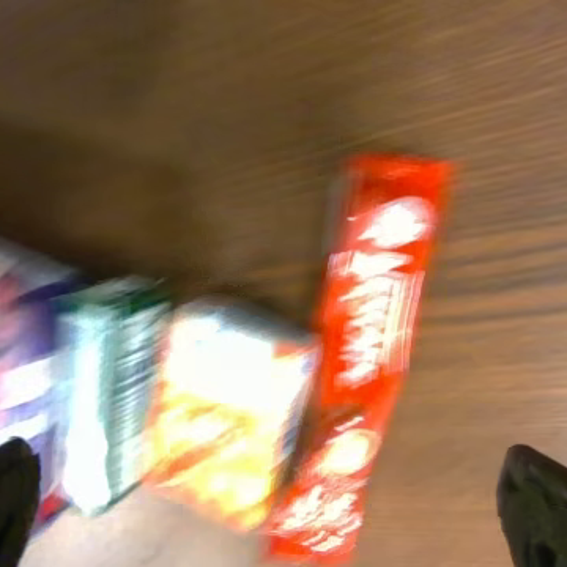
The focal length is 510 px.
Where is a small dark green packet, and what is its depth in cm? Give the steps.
Location: (115, 315)
Endpoints: (113, 281), (113, 501)
Size in the image = 501 - 281 = 220 px
True size: about 9.2 cm
Depth = focal length * true size / size in the image = 510 * 9.2 / 220 = 21.3 cm
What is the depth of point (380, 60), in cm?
17.6
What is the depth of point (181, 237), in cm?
21.9
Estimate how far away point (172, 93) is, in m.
0.211
